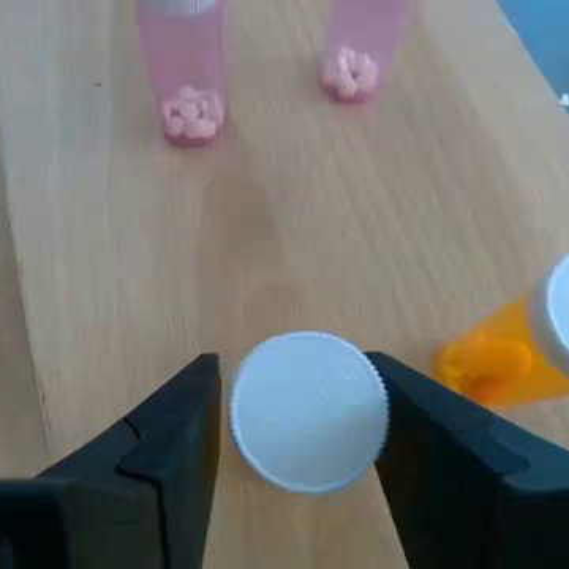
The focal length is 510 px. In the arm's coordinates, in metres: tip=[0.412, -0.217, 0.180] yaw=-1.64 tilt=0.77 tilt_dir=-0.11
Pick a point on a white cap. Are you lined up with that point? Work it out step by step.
White cap: at (310, 413)
Going straight down, the gripper lands at: (300, 372)
Error right in the picture ≈ -0.002 m
Error up in the picture ≈ -0.013 m
Picture right, in the arm's axes = (cos(yaw), sin(yaw)) = (cos(-1.64), sin(-1.64)) = (-0.069, -0.998)
Picture up, in the arm's axes = (-sin(yaw), cos(yaw)) = (0.998, -0.069)
Move = error right × picture right + error up × picture up = -0.002 × (-0.069, -0.998) + (-0.013) × (0.998, -0.069) = (-0.013, 0.003) m
Target = tip + move = (0.412, -0.217) + (-0.013, 0.003) = (0.399, -0.214) m
Distance to move = √((-0.013)² + 0.003²) = 0.013 m
Lined up (within 0.02 m)? 0.013 < 0.02, so yes
